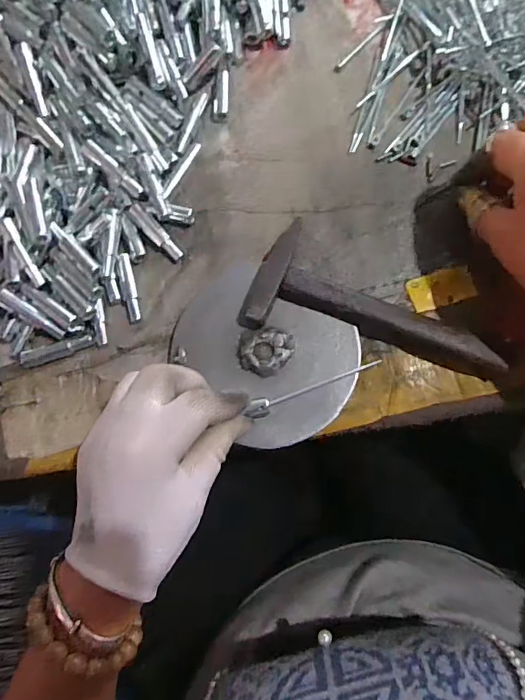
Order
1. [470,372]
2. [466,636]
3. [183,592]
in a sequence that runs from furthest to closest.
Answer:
[183,592] > [470,372] > [466,636]

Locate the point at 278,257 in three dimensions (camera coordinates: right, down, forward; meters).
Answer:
(0.011, -0.064, 0.339)

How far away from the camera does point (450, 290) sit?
0.344 metres

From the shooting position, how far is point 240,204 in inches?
14.31

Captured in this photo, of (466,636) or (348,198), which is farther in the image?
(348,198)

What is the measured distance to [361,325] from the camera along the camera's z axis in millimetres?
335

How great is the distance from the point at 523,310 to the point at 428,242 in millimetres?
80

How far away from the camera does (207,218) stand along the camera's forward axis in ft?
1.193

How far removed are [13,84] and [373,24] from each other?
28.9cm

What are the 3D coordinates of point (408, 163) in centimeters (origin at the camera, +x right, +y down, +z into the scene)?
(10.9, -13.9, 36.4)

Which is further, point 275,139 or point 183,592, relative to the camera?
point 183,592

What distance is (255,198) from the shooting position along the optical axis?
364mm

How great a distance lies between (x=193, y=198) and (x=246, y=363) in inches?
5.25

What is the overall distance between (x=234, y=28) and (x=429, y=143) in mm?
176

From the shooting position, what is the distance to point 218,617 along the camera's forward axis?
19.16 inches

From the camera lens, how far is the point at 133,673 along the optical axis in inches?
17.66

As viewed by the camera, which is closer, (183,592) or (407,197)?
(407,197)

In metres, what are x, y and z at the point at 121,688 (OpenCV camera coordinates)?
(-0.128, 0.306, 0.440)

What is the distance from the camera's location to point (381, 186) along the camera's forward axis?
0.364 m

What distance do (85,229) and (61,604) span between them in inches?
9.62

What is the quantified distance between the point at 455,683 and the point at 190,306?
282mm

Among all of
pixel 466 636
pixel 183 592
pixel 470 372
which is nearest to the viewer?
pixel 466 636

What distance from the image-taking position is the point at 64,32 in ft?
1.175
